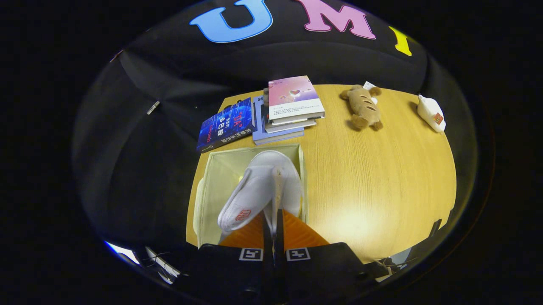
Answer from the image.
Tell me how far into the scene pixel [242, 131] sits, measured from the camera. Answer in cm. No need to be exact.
44 centimetres.

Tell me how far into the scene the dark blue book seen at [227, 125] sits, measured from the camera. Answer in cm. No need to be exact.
47 centimetres.

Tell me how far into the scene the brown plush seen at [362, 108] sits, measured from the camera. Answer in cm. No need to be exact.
36 centimetres.

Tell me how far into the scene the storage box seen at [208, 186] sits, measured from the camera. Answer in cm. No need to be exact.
25 centimetres.

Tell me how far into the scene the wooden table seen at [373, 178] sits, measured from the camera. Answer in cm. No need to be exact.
32 centimetres.

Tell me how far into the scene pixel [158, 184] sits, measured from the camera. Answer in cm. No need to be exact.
57 centimetres.

